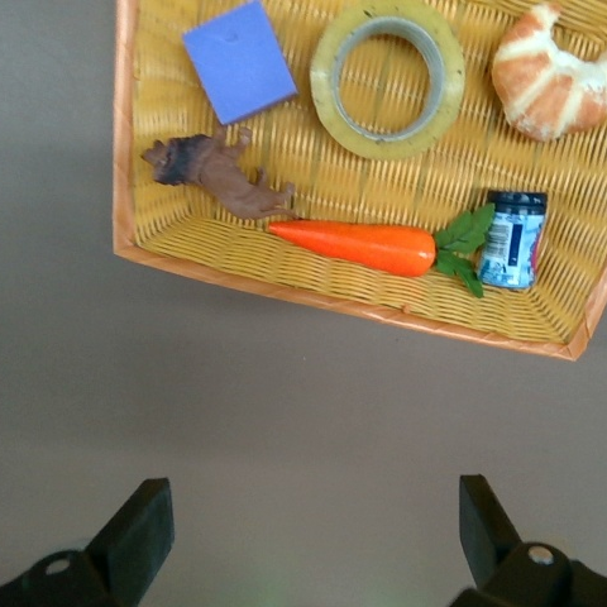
Q1. Splitting the photo down the middle, which half would be safe to throw away if the part of the basket seen at x=597, y=176 is needed, left or right?
A1. left

Q2. Should someone push the tape rightward, as the camera sees it, to bring it within the gripper's reach?
A2. no

Q3. Suppose the tape gets flicked horizontally so it crosses the whole picture before leaving. Does it go right or left?
A3. left

